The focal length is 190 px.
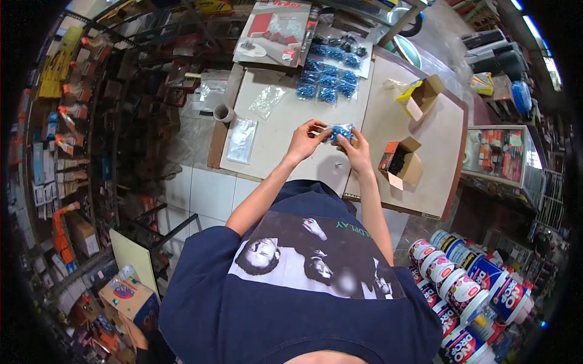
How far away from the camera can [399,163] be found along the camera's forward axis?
0.631 meters

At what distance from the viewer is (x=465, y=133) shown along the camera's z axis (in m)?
0.657

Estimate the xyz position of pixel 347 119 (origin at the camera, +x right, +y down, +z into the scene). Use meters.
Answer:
(0.200, -0.230, 0.642)

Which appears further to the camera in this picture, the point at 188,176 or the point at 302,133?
the point at 188,176

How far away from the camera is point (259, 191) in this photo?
411 mm

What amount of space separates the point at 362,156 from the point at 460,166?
30.70 inches

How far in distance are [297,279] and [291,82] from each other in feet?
2.023

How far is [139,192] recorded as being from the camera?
47.96 inches

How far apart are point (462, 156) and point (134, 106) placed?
240.7 cm

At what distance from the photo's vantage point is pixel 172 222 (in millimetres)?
1483

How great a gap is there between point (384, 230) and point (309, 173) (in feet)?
1.147

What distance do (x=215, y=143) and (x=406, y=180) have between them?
0.729 metres

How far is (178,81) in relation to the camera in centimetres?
117.8

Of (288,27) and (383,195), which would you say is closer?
(288,27)

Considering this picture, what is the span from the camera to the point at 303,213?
373 millimetres

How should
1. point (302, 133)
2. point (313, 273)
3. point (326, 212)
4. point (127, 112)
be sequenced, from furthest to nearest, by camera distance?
point (127, 112) > point (302, 133) > point (326, 212) > point (313, 273)

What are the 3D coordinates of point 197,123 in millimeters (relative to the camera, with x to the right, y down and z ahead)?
(-778, -470, 1322)

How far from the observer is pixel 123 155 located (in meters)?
1.139

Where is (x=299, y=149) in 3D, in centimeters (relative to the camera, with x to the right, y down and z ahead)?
(1.4, -7.5, 43.5)

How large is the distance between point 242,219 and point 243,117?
0.390 m

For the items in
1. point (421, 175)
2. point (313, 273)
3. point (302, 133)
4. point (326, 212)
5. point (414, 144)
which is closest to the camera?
point (313, 273)

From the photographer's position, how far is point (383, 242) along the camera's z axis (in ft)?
1.305

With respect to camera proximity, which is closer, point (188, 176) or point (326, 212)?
point (326, 212)
